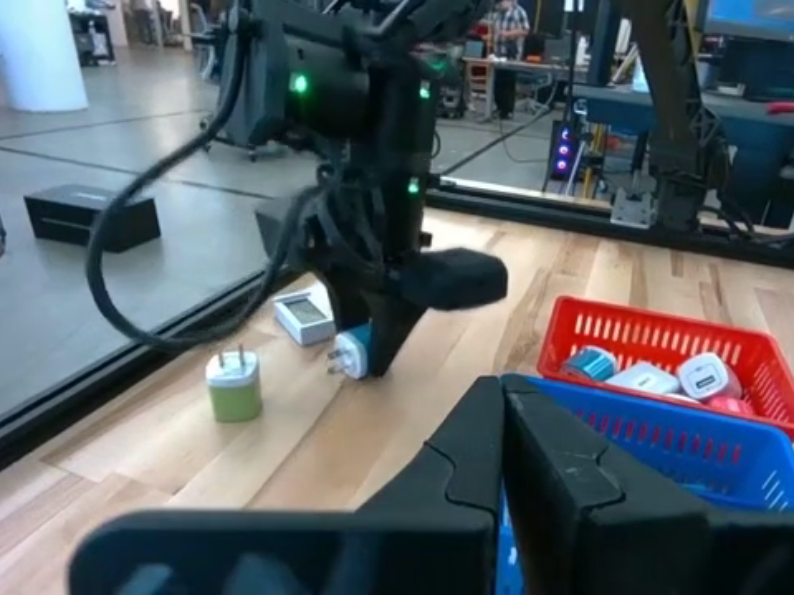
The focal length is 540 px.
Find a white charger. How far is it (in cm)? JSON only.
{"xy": [705, 374], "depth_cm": 35.4}
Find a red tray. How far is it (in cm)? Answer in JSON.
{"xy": [654, 337], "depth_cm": 39.3}
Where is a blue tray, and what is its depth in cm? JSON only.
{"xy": [728, 455], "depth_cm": 28.8}
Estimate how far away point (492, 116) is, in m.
5.251
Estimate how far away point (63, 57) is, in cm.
458.6
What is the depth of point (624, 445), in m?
0.301
